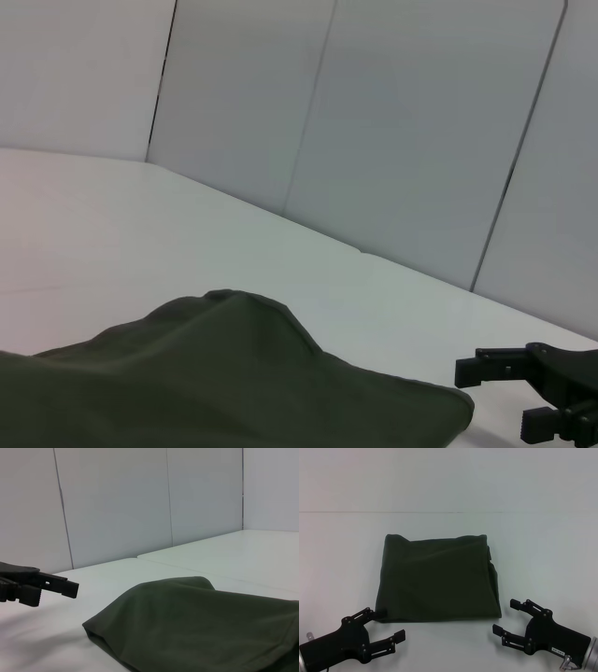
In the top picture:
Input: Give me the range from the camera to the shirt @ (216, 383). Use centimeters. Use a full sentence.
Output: From the lens, the shirt @ (216, 383) is about 40.0 cm away.
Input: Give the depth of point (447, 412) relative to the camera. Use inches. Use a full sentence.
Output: The depth of point (447, 412) is 17.2 in.
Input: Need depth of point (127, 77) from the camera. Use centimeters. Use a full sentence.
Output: The depth of point (127, 77) is 116.2 cm.
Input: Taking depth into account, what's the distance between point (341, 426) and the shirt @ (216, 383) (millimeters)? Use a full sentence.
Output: Going straight from point (341, 426) to the shirt @ (216, 383) covers 91 mm.
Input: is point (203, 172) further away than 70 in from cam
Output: No.
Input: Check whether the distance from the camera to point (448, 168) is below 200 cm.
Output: Yes.
